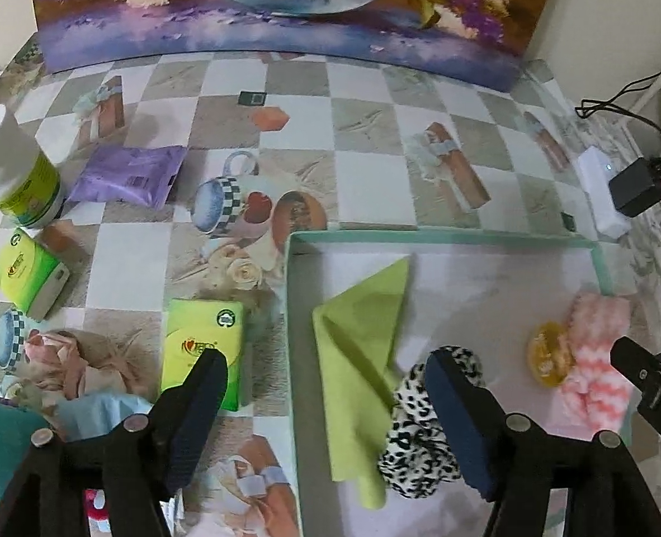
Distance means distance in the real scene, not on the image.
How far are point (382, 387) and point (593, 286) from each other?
0.244 metres

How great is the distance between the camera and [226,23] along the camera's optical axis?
28.1cm

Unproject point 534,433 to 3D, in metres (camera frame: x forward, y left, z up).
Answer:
(0.067, -0.051, -0.041)

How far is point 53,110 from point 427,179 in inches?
15.58

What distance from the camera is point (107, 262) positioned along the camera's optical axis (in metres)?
0.212

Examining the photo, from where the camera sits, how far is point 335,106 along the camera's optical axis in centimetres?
29.4

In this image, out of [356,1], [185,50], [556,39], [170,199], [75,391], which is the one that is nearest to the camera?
[75,391]

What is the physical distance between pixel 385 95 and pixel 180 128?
0.200 m

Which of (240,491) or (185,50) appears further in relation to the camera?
(185,50)

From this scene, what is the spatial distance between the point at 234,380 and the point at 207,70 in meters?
0.298

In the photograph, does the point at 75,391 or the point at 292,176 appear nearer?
the point at 75,391

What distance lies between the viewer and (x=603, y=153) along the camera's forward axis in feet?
1.083

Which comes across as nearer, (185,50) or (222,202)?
(222,202)

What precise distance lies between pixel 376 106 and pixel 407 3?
13.2cm

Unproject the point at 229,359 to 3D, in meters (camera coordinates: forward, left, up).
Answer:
(0.183, 0.057, -0.051)

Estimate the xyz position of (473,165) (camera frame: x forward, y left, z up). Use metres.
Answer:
(0.297, -0.137, 0.098)

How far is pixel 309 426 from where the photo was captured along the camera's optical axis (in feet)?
0.639

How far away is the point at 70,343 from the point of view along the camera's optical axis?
17.2cm

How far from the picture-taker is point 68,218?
0.217m

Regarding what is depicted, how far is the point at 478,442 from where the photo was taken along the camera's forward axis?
7.0cm

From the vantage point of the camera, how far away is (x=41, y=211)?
0.636 ft

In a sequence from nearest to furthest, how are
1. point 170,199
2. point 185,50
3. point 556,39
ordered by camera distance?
point 170,199, point 185,50, point 556,39

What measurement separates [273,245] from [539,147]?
12.95 inches
